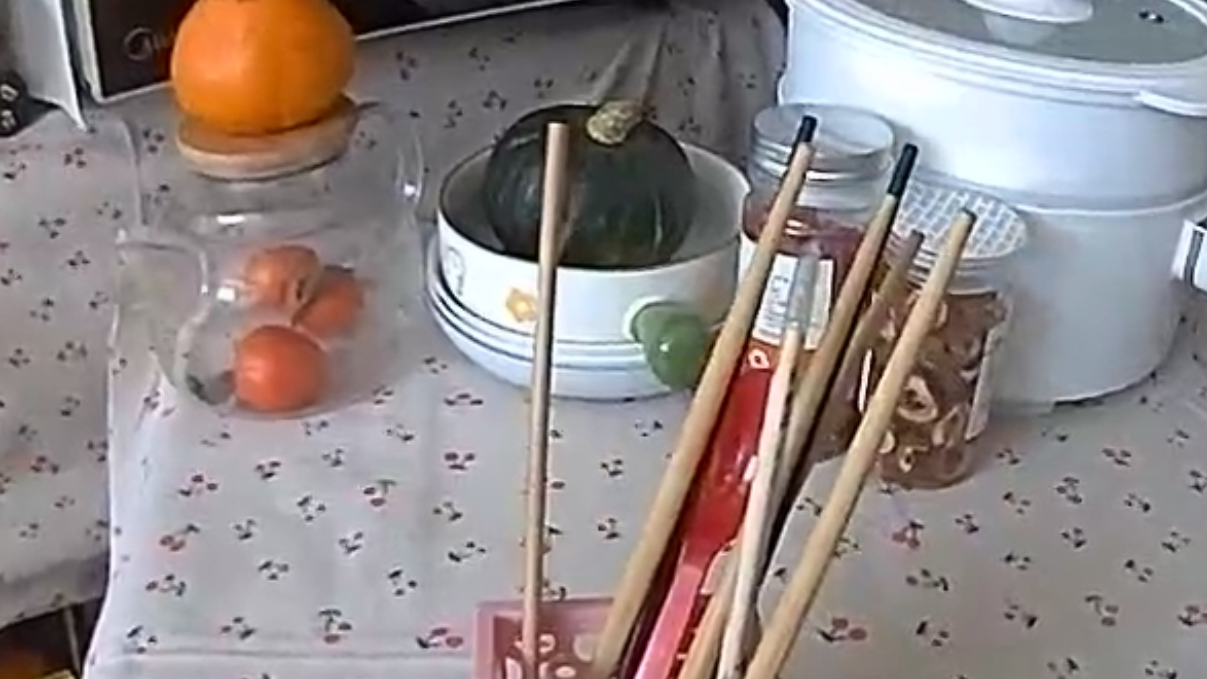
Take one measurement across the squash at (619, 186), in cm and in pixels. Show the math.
True span ≈ 10.1 cm
Edges: (482, 186), (700, 186)
Span in pixels = 700 - 482 = 218 px
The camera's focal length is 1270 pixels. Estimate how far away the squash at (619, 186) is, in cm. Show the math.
Distance = focal length · true span / span in pixels = 1270 · 10.1 / 218 = 58.8 cm
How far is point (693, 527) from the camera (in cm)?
33.2
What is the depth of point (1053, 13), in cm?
53.7
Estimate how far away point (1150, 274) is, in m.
0.55
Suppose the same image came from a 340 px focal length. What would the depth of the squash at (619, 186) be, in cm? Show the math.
Distance = focal length · true span / span in pixels = 340 · 10.1 / 218 = 15.8 cm
